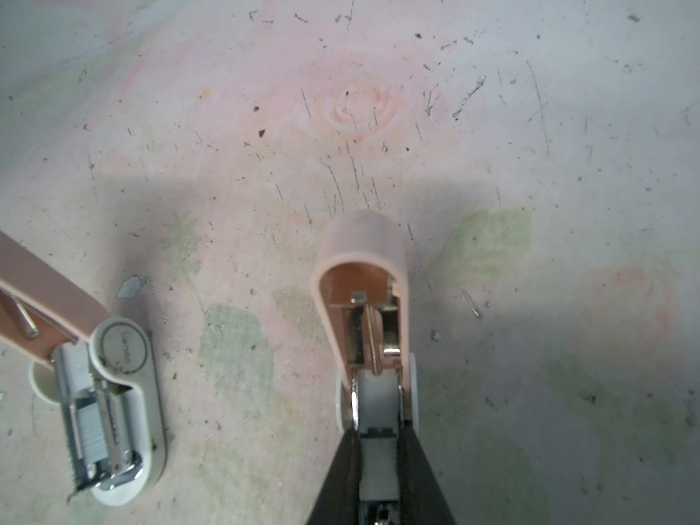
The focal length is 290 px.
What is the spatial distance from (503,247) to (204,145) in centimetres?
15.8

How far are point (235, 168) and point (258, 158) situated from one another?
0.013 metres

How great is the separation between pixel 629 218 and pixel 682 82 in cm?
7.2

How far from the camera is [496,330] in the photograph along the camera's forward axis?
11.5 centimetres

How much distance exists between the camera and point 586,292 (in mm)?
112

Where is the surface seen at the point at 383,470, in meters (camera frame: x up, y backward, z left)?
(-0.056, -0.082, -0.010)

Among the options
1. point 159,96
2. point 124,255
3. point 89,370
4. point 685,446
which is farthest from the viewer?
point 159,96

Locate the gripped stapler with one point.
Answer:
[359, 254]

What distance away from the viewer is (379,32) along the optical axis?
0.545 feet

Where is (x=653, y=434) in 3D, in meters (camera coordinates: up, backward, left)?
(-0.059, -0.096, -0.111)

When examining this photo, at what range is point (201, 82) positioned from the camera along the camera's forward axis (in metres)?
0.179

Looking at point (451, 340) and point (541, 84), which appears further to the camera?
point (541, 84)

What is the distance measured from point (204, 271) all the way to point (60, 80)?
157mm

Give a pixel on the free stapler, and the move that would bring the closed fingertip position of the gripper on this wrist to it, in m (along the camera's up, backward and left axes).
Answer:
(106,399), offset (0.004, -0.030, 0.102)

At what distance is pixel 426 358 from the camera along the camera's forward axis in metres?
0.117

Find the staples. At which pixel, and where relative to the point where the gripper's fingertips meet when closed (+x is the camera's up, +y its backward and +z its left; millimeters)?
[89,425], offset (-5, -29, 107)

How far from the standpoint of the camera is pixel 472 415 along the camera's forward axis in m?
0.109

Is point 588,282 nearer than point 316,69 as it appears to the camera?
Yes

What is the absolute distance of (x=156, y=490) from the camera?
12.6 cm

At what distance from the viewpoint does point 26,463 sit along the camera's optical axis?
140mm
